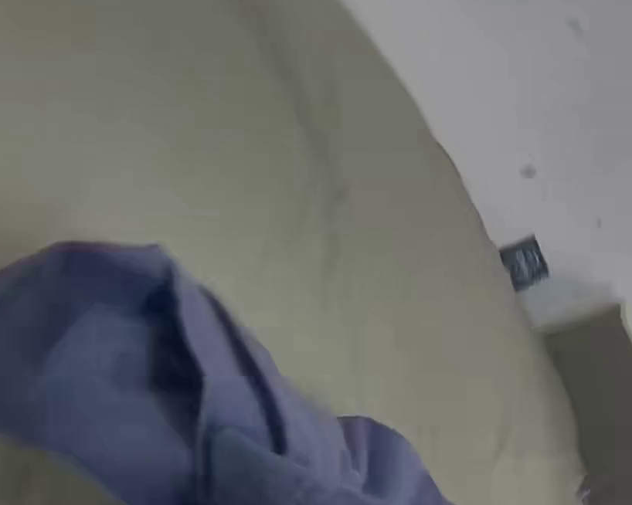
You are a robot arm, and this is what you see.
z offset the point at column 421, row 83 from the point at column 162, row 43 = 812 millimetres
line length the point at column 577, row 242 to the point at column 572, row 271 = 121 millimetres
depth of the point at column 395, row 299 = 388 millimetres
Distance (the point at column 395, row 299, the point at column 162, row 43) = 279 millimetres
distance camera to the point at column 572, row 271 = 1322 millimetres
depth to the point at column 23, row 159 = 148 millimetres
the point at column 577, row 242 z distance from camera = 1254 millimetres
